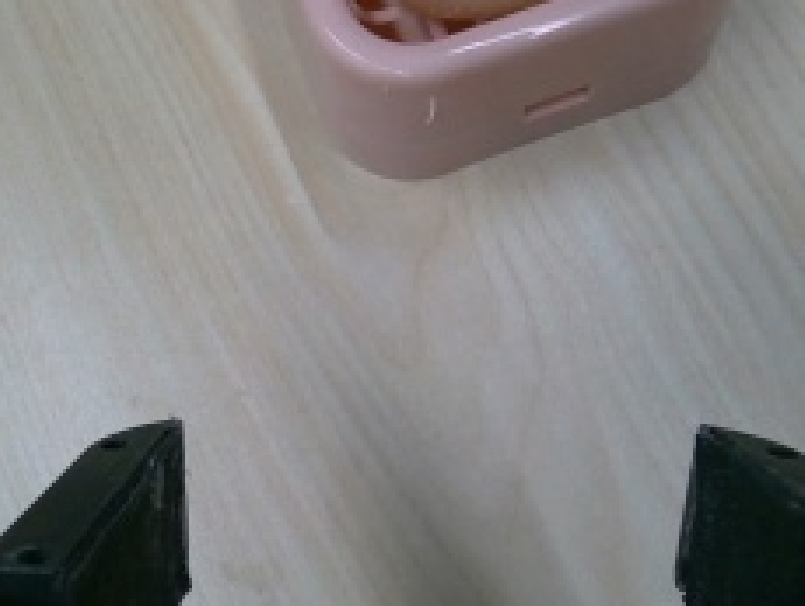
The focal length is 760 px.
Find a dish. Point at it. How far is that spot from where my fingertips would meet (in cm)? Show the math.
Where the fingertips would meet: at (419, 457), depth ≈ 11.2 cm
Dish: at (460, 127), depth ≈ 14.7 cm
Ahead = object depth − fingertip depth = 14.7 − 11.2 = 3.5 cm
Right of the fingertips ≈ 1.1 cm
Down from the fingertips ≈ -6.2 cm
Distance = √(ahead² + right² + down²) = √(3.5² + 1.1² + (-6.2)²) = 7.2 cm
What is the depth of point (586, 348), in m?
0.154
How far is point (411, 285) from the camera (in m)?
0.159
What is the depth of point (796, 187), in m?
0.156
